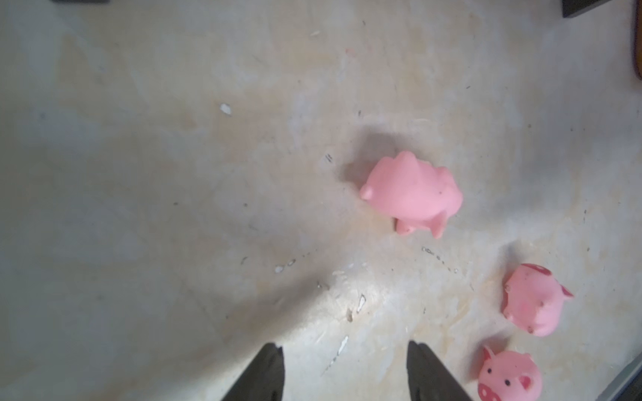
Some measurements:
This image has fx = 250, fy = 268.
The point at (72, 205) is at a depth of 3.3 in.
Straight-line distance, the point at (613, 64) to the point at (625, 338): 11.5 in.
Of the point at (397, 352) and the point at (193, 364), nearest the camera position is the point at (193, 364).
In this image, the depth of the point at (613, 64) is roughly 8.3 in.
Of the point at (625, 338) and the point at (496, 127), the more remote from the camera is the point at (625, 338).
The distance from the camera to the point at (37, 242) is 3.2 in.
